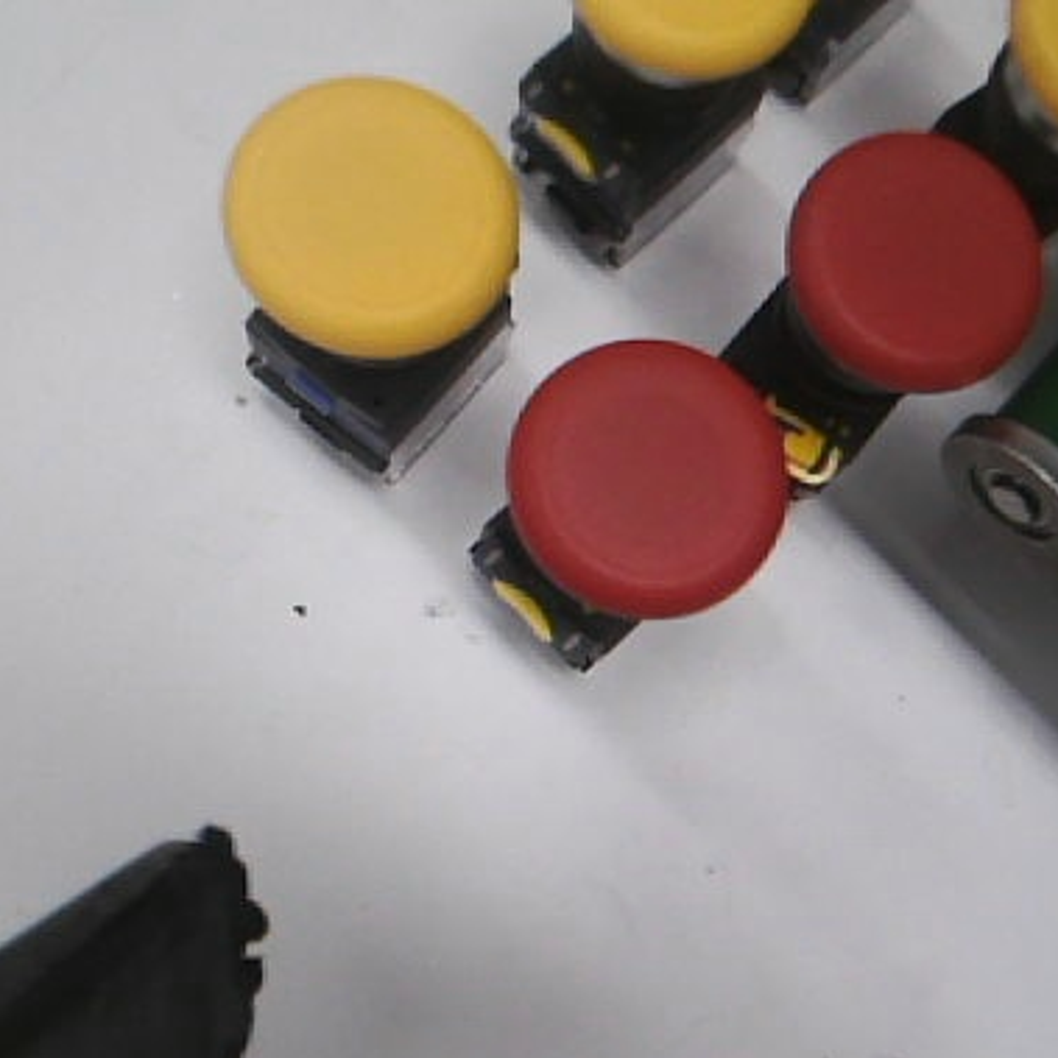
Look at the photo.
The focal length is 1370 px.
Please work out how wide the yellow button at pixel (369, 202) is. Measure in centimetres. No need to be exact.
About 4 cm.

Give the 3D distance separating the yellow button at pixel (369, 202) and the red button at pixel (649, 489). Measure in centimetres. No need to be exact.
About 5 cm.

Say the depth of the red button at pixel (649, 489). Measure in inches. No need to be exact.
About 7 in.

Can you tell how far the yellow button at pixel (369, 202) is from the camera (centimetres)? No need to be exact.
About 18 cm.

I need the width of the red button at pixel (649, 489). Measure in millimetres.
About 37 mm.

